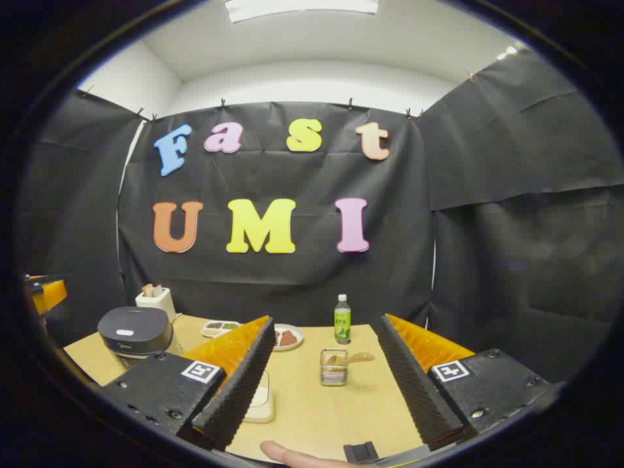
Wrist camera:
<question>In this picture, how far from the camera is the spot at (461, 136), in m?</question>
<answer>0.696 m</answer>
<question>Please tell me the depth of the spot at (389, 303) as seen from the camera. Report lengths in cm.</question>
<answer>100.6 cm</answer>
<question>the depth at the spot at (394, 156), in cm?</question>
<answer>104.7 cm</answer>
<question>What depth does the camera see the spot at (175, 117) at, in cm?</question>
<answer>95.1 cm</answer>
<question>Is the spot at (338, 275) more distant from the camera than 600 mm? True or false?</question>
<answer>true</answer>
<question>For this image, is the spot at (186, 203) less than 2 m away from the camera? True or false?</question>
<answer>true</answer>
